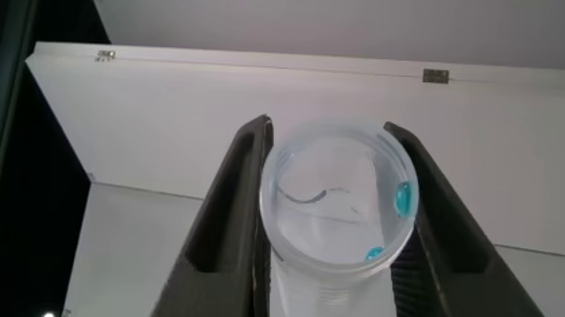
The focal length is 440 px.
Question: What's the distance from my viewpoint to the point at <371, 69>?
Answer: 798 millimeters, roughly.

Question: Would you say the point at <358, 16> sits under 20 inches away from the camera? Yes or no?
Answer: No.

